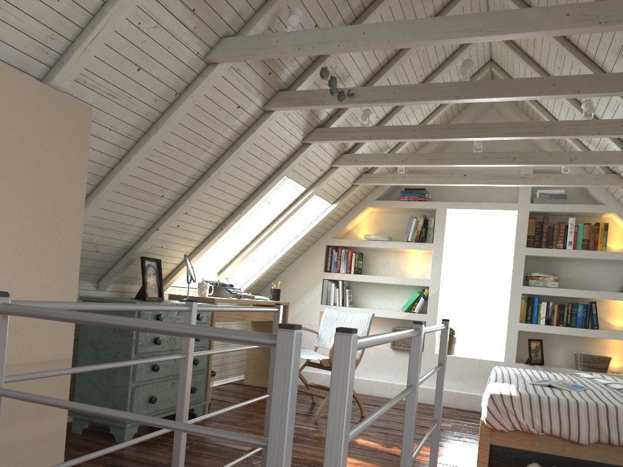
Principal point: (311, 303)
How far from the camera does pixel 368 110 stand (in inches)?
133

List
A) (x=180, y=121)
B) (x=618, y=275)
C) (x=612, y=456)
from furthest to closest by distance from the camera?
(x=618, y=275)
(x=612, y=456)
(x=180, y=121)

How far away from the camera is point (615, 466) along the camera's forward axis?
326cm

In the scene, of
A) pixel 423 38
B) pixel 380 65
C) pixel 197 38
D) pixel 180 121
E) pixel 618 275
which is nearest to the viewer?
pixel 423 38

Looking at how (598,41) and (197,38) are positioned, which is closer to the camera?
(197,38)

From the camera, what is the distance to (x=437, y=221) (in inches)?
192

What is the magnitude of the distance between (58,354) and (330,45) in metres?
1.62

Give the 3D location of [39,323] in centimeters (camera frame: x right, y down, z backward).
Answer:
(-100, 8, -197)

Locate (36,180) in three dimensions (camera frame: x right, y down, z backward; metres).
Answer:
(-0.98, -0.44, -1.90)

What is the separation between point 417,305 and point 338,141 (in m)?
2.05

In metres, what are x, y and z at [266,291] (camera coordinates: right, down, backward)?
(-0.46, -0.12, -5.46)

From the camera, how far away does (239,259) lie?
4360 millimetres

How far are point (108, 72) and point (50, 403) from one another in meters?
1.57

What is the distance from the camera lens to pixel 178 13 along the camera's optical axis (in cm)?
208

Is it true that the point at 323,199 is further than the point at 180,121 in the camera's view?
Yes

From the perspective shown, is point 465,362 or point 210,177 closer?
point 210,177

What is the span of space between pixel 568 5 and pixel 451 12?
5.18 feet

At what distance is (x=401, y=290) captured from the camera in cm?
519

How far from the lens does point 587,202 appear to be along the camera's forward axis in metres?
4.65

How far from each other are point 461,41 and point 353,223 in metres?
3.28

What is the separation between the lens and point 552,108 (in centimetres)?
401

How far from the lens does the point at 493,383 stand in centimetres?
317

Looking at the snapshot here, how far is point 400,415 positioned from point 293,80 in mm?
2601
